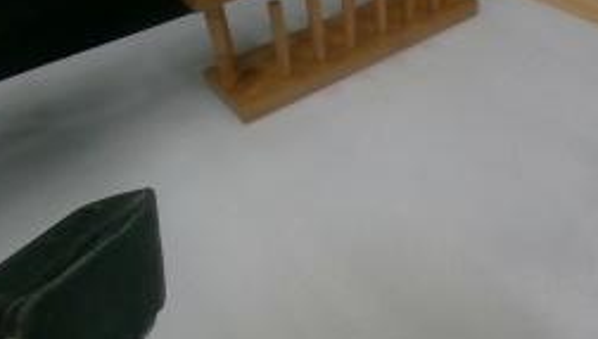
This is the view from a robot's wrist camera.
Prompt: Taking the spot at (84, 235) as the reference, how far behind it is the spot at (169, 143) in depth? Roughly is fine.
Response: 0.30 metres

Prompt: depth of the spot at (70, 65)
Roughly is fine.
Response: 0.48 metres

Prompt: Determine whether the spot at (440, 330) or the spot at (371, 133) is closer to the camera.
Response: the spot at (440, 330)

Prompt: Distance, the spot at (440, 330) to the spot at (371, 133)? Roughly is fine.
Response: 0.15 metres

